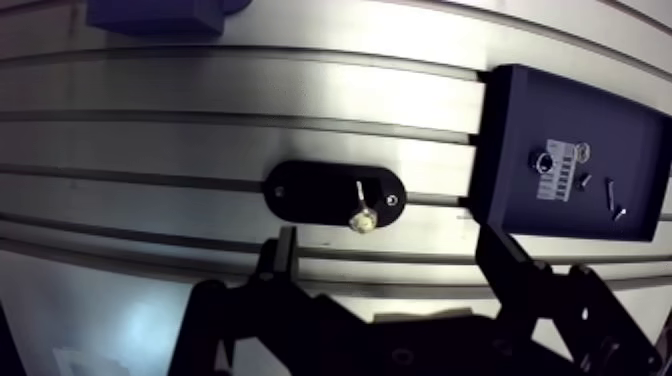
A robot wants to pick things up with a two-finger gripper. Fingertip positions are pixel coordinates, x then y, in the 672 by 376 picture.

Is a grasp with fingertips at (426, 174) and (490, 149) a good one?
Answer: No

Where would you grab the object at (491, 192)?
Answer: [[464, 150], [523, 124]]

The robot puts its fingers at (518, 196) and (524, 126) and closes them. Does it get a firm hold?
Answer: No

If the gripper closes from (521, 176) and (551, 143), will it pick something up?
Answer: Yes

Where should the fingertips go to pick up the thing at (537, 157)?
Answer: [[532, 184], [545, 137]]

